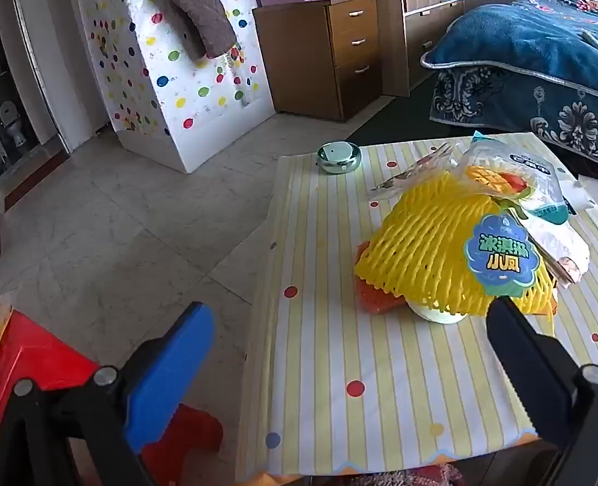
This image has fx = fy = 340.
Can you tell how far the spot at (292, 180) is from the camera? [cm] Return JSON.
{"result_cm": 50.9}
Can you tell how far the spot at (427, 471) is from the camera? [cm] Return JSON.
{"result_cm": 21.0}
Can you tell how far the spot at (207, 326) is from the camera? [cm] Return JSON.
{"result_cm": 10.7}
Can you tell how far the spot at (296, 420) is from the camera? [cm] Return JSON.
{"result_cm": 25.9}
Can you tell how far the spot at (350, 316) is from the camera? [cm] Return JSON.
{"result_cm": 32.1}
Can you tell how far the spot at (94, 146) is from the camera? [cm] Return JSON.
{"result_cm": 220.6}
